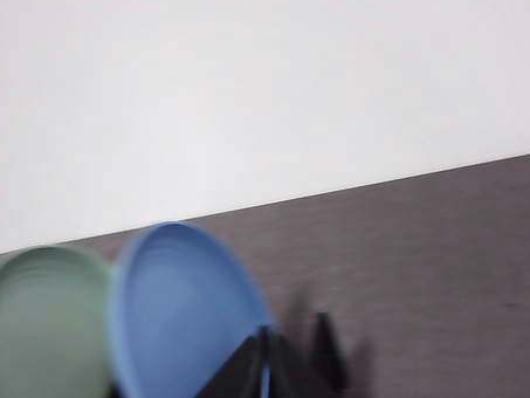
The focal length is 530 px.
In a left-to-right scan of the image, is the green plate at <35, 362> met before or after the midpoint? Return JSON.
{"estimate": "before"}

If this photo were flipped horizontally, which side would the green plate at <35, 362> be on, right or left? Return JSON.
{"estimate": "right"}

